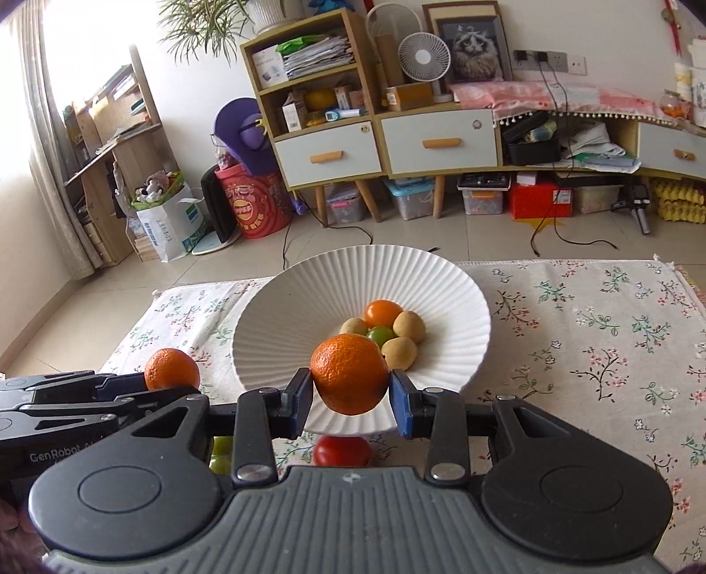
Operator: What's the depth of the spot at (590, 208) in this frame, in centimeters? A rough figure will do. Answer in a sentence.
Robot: The spot at (590, 208) appears at a camera distance of 91 centimetres.
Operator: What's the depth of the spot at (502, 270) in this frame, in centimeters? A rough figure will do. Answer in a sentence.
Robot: The depth of the spot at (502, 270) is 32 centimetres.
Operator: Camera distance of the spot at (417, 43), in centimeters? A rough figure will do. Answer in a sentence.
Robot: Along the camera's viewing axis, the spot at (417, 43) is 81 centimetres out.
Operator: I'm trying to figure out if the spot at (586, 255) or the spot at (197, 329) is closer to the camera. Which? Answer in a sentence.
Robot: For the spot at (586, 255) versus the spot at (197, 329), closer to the camera is the spot at (197, 329).
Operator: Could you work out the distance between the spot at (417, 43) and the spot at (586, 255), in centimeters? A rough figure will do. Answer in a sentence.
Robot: A straight line from the spot at (417, 43) to the spot at (586, 255) would be 85 centimetres long.
